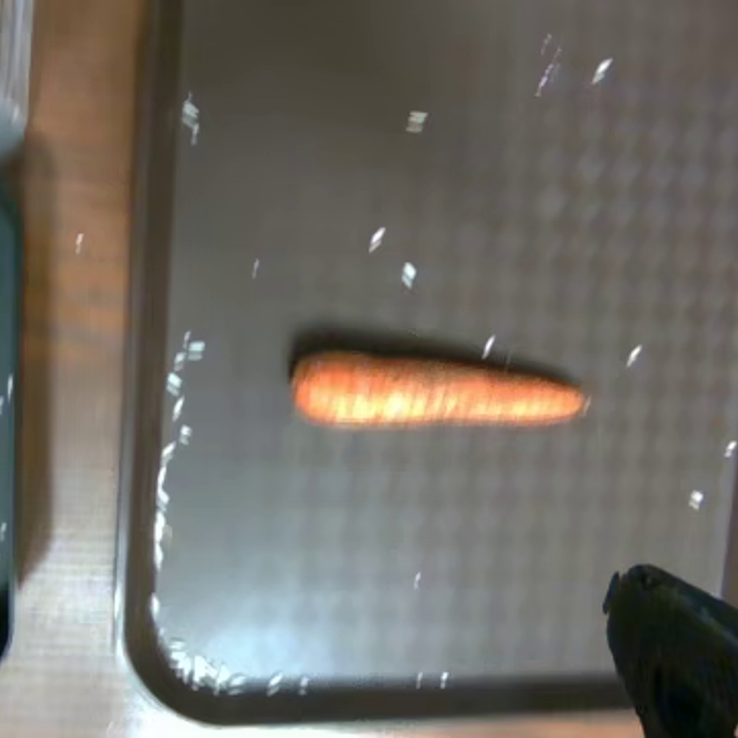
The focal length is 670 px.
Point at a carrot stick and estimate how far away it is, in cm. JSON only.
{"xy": [357, 390], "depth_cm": 26.6}
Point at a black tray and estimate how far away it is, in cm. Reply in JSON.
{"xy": [390, 562], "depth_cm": 29.1}
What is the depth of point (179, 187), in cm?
26.5
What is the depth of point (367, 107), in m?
0.275
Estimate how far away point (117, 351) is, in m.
0.267
